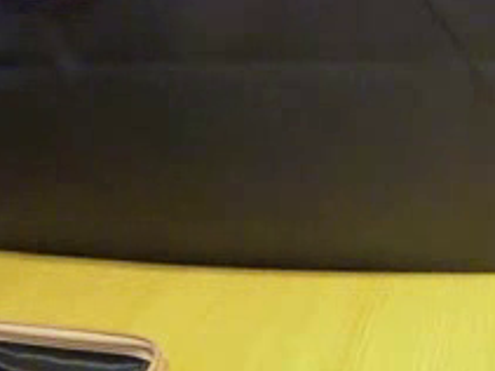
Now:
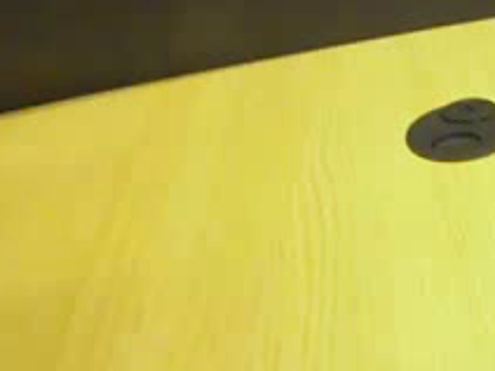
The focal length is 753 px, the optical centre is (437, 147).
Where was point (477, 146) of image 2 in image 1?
out of view
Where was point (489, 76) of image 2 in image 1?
out of view
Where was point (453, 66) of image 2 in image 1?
out of view
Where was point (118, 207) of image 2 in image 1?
out of view
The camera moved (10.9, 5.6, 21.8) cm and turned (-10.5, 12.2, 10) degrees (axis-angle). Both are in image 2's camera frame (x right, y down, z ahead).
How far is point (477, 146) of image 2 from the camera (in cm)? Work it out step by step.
Same point in image 1: out of view, so can't triangulate
Estimated depth ≈ 35.2 cm
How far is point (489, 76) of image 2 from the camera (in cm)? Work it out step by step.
Same point in image 1: out of view, so can't triangulate
Estimated depth ≈ 41.5 cm
